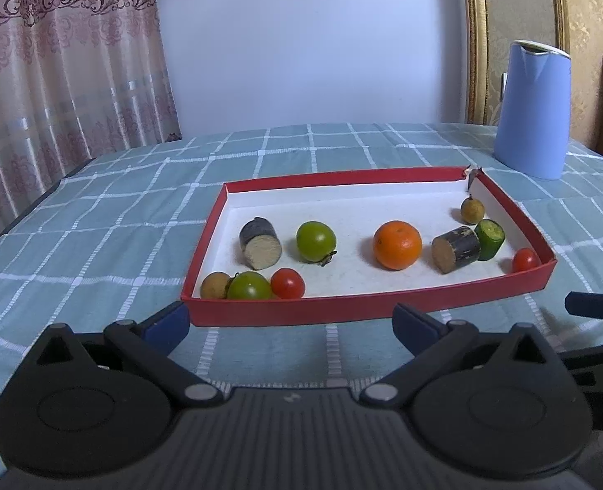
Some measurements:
<question>Report the depth value at the red cherry tomato at x=286, y=282. (Unit: cm) No need to be exact. Number only.</question>
<answer>23</answer>
<question>whats closer to the camera the green tomato at x=250, y=286 or the checked tablecloth at x=94, y=215</question>
<answer>green tomato</answer>
<question>So which is further, the red tray at x=366, y=298 or the spot at x=58, y=67?</question>
<answer>spot at x=58, y=67</answer>
<question>Depth reading at the cucumber chunk at x=490, y=240 (cm)? No need to be exact. Number only.</question>
<answer>24</answer>
<question>How far is the blue kettle at x=534, y=109 from where the picture was taken (cm)? No need to be exact. Number only.</question>
<answer>35</answer>
<question>Could you check if the longan at x=216, y=284 is closer to the camera than 30 centimeters?</question>
<answer>yes</answer>
<question>What's the depth of the spot at x=65, y=342 in this frame (cm)? No need to be exact. Number only.</question>
<answer>7</answer>
<question>Which is further into the scene, the spot at x=282, y=136 or the spot at x=44, y=343?</question>
<answer>spot at x=282, y=136</answer>
